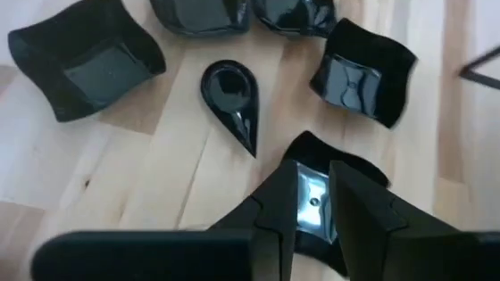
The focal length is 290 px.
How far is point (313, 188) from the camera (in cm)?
25.3
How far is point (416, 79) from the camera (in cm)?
31.0
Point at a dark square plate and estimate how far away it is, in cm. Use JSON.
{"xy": [314, 194], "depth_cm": 25.2}
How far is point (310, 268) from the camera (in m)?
0.237
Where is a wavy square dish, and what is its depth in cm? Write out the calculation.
Pixel: (87, 54)
Edges: (35, 84), (135, 22)
Size in the image = √((135 - 35)² + (84 - 22)²) = 118 px
Physical size ≈ 8.3 cm
Distance = focal length · physical size / size in the image = 290 · 8.3 / 118 = 20.4 cm
